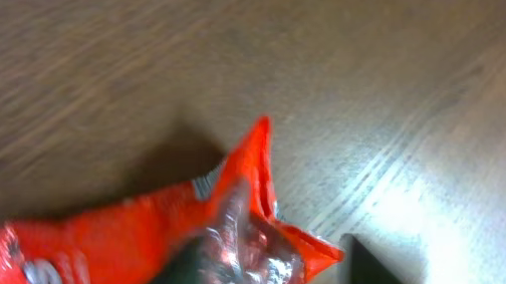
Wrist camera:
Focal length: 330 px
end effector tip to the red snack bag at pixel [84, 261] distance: 3.5 inches
